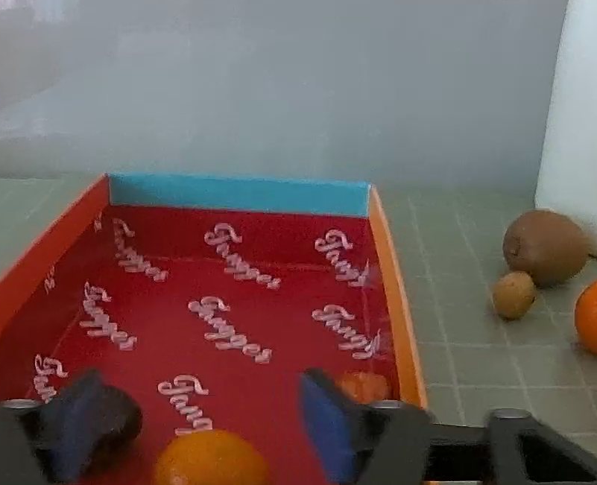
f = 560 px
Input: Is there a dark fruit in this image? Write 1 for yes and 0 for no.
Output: 1
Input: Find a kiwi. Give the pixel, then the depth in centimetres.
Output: (545, 246), 32.2 centimeters
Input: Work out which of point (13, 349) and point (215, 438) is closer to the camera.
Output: point (215, 438)
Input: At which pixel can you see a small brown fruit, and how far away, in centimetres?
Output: (513, 295), 29.5 centimeters
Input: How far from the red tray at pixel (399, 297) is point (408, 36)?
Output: about 29.4 centimeters
